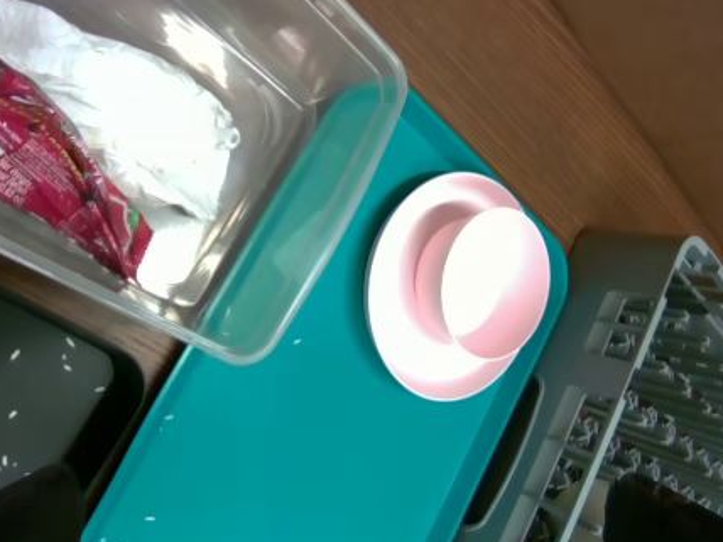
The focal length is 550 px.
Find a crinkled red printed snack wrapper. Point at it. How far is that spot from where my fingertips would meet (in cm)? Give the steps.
Where the fingertips would meet: pixel (341, 495), depth: about 9.5 cm
Crinkled red printed snack wrapper: pixel (9, 137), depth: about 24.7 cm
Ahead = object depth - fingertip depth = 24.7 - 9.5 = 15.2 cm
Right of the fingertips: about -15.3 cm
Down from the fingertips: about -10.8 cm
Total distance = sqrt(ahead^2 + right^2 + down^2) = sqrt(15.2^2 + (-15.3)^2 + (-10.8)^2) = 24.1 cm
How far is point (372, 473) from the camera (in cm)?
44.7
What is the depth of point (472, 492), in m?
0.496
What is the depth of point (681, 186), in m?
0.642
